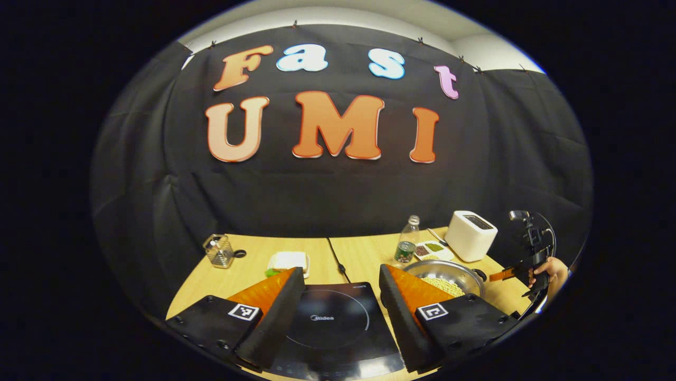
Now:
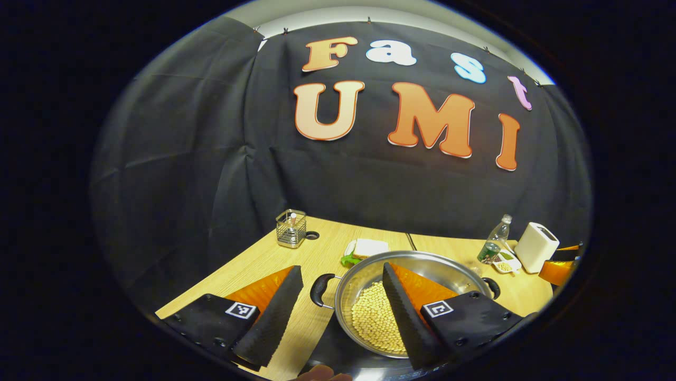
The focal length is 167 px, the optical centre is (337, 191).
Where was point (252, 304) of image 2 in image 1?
on the gripper
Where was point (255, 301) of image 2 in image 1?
on the gripper
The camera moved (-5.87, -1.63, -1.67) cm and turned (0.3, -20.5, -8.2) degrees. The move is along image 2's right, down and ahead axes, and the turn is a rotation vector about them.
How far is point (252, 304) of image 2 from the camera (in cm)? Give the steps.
In image 1: it moves with the camera, so can't triangulate
Depth by eye ≈ 6.7 cm
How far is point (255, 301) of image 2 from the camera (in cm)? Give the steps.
In image 1: it moves with the camera, so can't triangulate
Depth by eye ≈ 7.1 cm
